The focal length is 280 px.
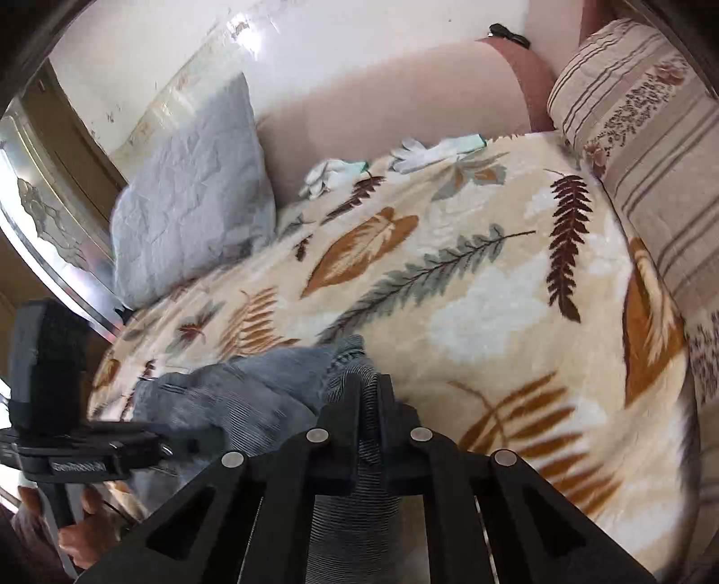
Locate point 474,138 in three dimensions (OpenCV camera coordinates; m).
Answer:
(0.199, -0.309, 0.405)

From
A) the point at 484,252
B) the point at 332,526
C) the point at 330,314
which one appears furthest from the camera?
the point at 330,314

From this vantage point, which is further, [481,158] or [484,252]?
[481,158]

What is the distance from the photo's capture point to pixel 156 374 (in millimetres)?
395

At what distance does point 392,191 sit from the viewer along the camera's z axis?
16.15 inches

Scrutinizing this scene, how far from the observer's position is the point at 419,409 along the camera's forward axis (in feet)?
0.668

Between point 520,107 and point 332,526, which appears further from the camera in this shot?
point 520,107

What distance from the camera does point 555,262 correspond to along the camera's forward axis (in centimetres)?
22.0

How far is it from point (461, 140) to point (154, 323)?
2.527 feet

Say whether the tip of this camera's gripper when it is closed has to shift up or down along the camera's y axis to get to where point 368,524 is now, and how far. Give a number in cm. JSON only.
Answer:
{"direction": "down", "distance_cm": 5.3}

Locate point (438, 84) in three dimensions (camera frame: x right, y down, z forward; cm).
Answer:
(14.0, -42.9, 38.7)

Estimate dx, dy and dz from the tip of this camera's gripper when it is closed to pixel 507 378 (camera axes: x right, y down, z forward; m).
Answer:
(0.107, 0.016, 0.056)

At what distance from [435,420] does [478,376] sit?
0.156ft

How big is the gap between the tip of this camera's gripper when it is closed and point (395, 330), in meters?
0.135

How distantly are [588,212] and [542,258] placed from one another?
102 mm

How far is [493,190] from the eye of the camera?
12.53 inches

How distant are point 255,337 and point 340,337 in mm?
133

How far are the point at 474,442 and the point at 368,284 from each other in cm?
20.0

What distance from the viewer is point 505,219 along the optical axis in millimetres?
280

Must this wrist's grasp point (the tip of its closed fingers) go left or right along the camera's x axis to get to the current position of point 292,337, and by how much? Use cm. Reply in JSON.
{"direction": "left", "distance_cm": 8.3}

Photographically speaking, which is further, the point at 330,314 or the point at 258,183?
the point at 258,183

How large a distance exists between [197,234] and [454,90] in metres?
0.559

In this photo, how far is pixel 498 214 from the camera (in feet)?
0.946

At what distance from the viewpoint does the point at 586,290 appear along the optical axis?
0.188m

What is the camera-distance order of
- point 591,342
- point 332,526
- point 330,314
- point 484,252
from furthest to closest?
point 330,314 → point 484,252 → point 591,342 → point 332,526

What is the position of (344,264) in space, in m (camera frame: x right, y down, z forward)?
(-0.025, -0.056, 0.349)

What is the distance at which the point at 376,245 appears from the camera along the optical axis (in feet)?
1.129
